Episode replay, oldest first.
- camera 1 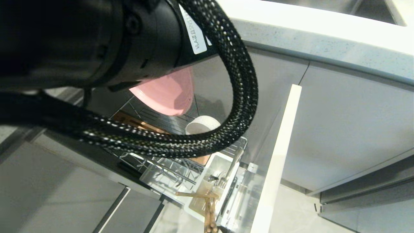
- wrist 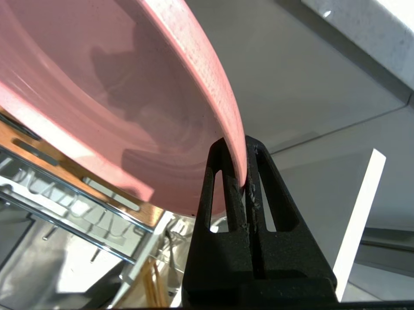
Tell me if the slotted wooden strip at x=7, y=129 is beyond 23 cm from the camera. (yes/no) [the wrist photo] yes
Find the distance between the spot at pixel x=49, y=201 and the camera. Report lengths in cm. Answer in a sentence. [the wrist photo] The camera is 39.0 cm from the spot at pixel x=49, y=201.
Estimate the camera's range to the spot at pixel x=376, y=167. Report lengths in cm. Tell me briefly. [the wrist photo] Around 27.0 cm.
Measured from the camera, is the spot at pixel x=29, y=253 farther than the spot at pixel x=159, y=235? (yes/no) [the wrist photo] yes
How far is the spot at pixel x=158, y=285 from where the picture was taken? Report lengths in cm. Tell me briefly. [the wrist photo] Maybe 39.0 cm.
